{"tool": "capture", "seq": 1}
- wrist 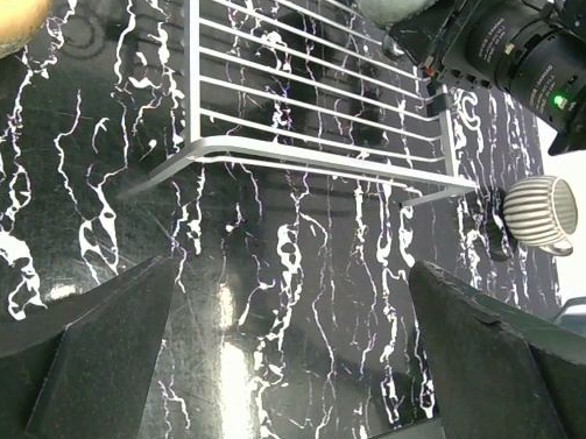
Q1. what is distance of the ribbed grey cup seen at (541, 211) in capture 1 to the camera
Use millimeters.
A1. 606 millimeters

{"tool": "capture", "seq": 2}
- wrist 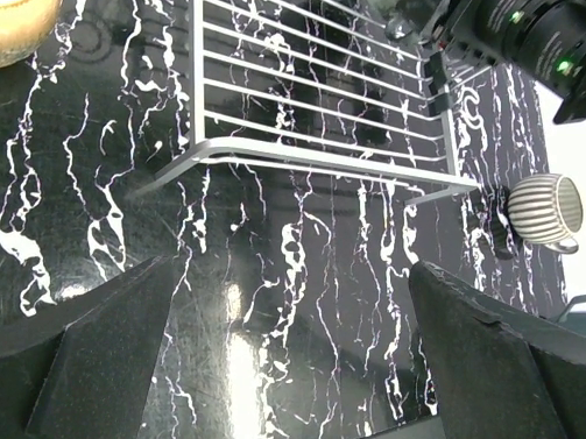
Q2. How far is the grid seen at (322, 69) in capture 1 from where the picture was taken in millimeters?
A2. 474 millimeters

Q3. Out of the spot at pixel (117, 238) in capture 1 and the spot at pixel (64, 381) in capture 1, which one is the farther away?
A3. the spot at pixel (117, 238) in capture 1

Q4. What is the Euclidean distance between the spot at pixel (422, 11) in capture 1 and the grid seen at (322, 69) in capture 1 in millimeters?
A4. 115 millimeters

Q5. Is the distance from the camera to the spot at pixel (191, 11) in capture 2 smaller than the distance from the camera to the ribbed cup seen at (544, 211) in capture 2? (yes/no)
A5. yes

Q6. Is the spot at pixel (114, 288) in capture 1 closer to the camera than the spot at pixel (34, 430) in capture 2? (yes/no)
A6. no

